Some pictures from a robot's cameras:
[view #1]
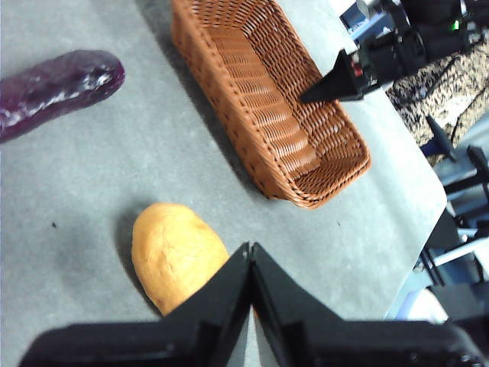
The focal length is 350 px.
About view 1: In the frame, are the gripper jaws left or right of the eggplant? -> Right
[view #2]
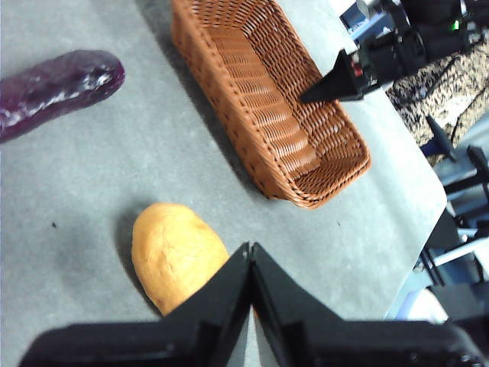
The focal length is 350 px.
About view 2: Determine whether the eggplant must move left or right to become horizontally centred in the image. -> Right
